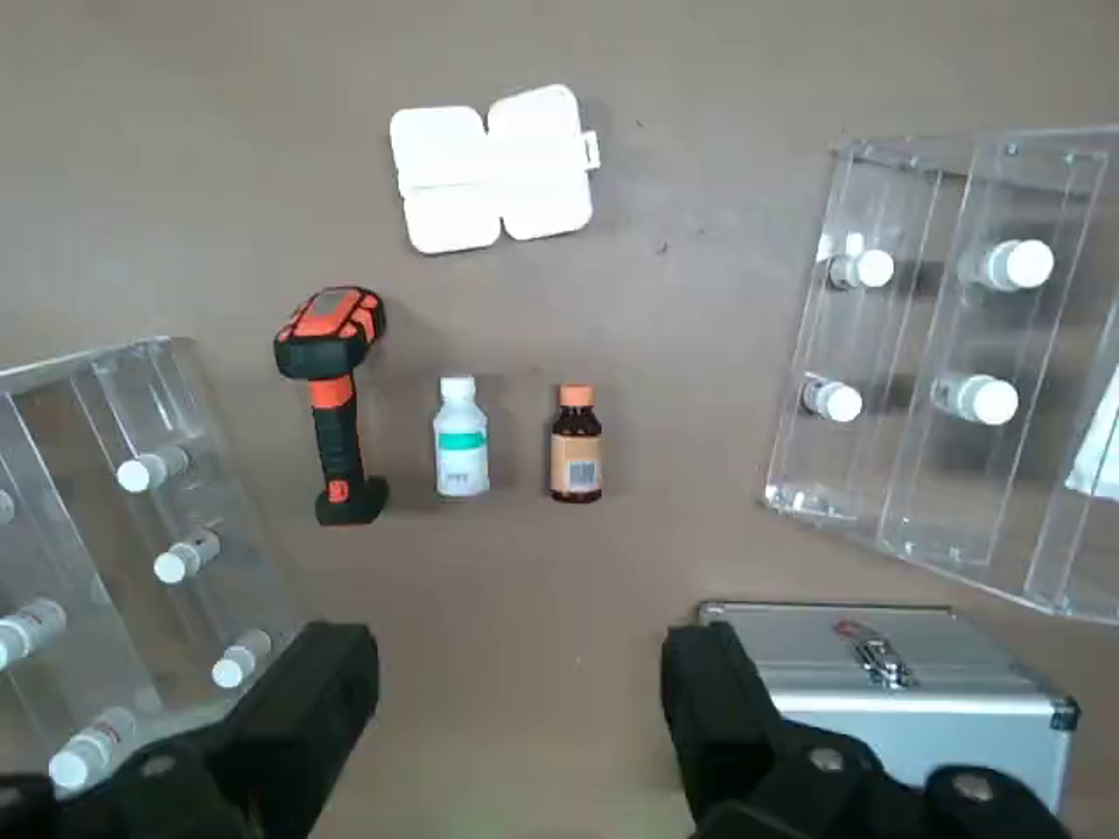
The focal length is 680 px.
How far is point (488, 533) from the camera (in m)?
0.62
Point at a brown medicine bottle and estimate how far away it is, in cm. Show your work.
Location: (577, 448)
Edge pixels: (575, 385), (575, 502)
Size in pixels = 502 - 385 = 117 px
Real size ≈ 9.8 cm
Depth = focal length * real size / size in pixels = 680 * 9.8 / 117 = 57.0 cm
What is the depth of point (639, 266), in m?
0.57
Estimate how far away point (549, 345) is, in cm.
58.5
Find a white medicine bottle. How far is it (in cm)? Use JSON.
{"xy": [460, 439], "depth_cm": 56.0}
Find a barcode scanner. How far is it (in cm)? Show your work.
Location: (333, 411)
Edge pixels: (329, 289), (331, 525)
Size in pixels = sqrt((331 - 329)^2 + (525 - 289)^2) = 236 px
Real size ≈ 19.4 cm
Depth = focal length * real size / size in pixels = 680 * 19.4 / 236 = 55.9 cm
